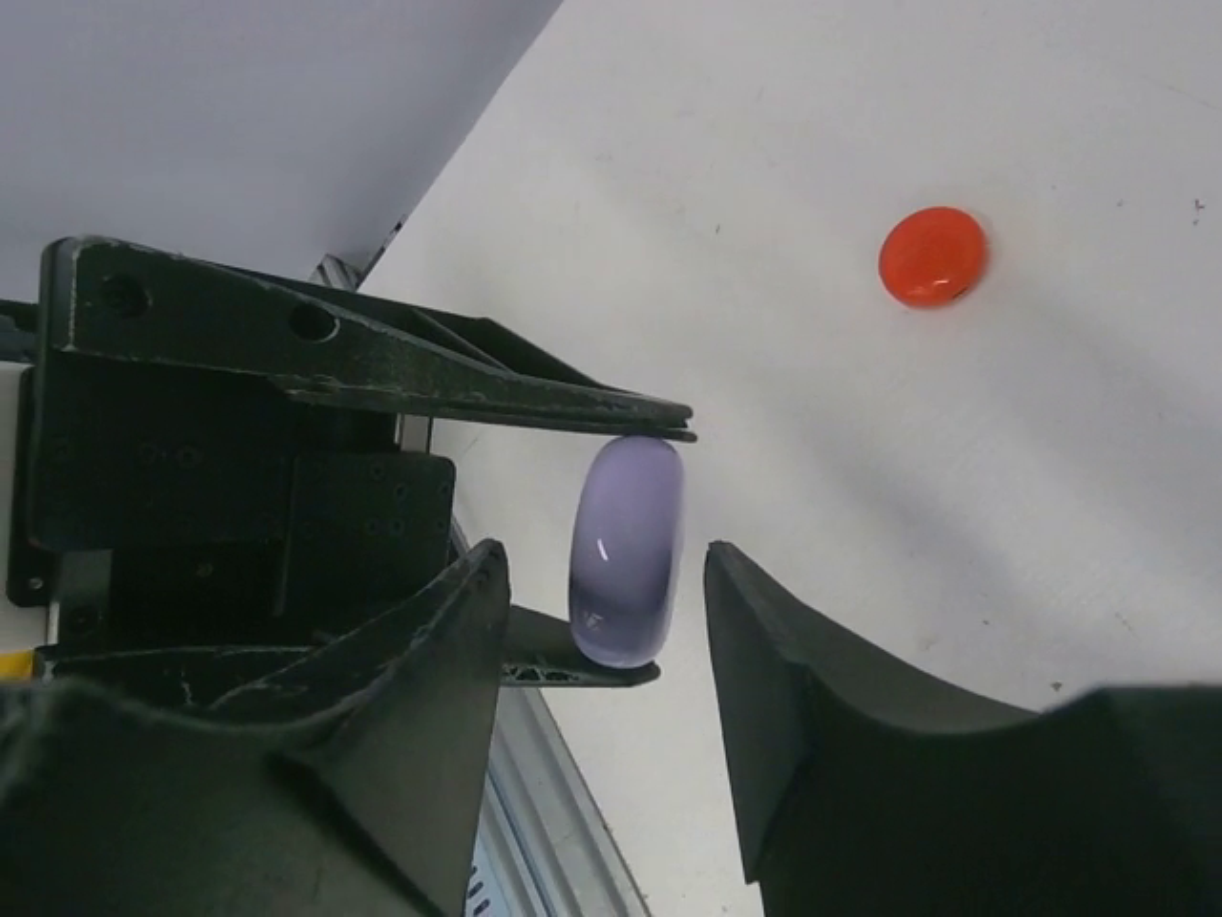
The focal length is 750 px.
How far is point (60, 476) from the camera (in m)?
0.142
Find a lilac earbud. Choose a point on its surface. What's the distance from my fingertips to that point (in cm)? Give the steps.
Where the fingertips would meet: at (606, 552), depth ≈ 14.9 cm
Lilac earbud: at (631, 511), depth ≈ 14.1 cm
Forward = object depth - fingertip depth = 14.1 - 14.9 = -0.8 cm
Right of the fingertips ≈ 0.5 cm
Down from the fingertips ≈ -0.9 cm
Total distance = √(forward² + right² + down²) = √((-0.8)² + 0.5² + (-0.9)²) = 1.3 cm
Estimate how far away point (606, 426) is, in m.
0.157
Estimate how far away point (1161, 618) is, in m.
0.285
